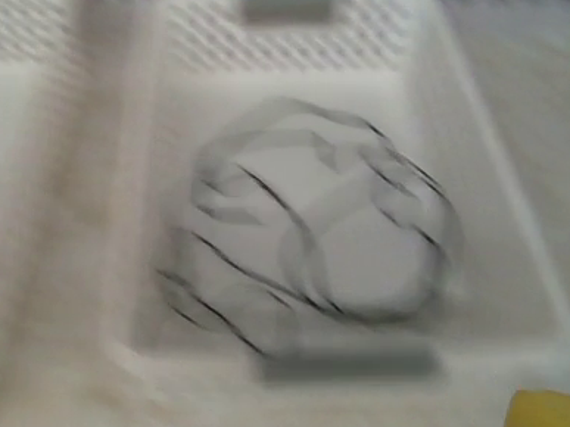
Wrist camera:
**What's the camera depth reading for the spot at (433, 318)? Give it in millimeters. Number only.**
362

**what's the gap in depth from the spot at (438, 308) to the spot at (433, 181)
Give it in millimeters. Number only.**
55

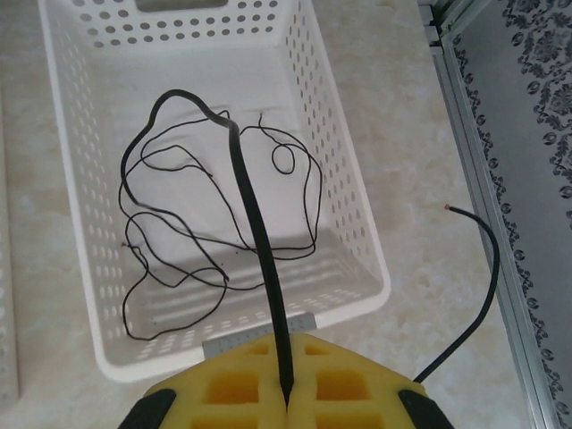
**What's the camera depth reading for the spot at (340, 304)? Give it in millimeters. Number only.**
261

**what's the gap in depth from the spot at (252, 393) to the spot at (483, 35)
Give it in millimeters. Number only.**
362

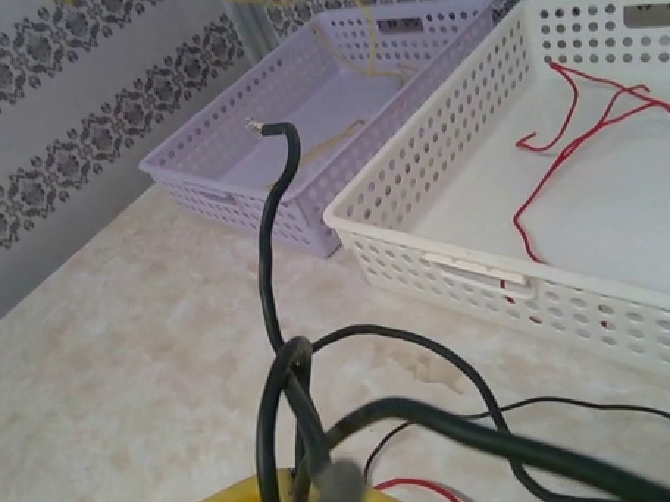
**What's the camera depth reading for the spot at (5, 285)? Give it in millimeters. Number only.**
713

